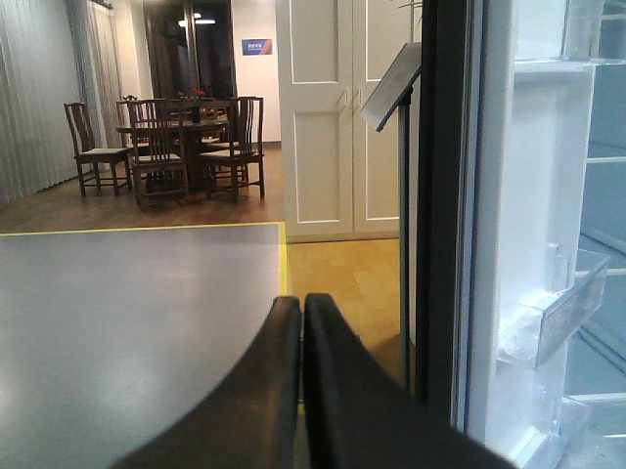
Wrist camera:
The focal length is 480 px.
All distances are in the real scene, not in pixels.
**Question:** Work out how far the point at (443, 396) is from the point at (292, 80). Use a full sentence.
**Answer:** As the crow flies, the point at (443, 396) to the point at (292, 80) is 2873 mm.

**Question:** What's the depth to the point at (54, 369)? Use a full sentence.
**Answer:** From where the picture was taken, the point at (54, 369) is about 1988 mm away.

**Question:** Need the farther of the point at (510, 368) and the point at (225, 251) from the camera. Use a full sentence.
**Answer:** Out of the point at (510, 368) and the point at (225, 251), the one further from the camera is the point at (225, 251).

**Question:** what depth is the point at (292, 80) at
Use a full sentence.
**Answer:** The estimated depth of the point at (292, 80) from the camera is 3285 mm.

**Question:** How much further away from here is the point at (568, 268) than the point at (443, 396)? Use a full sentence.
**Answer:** In this image, the point at (568, 268) is behind the point at (443, 396) by roughly 135 mm.

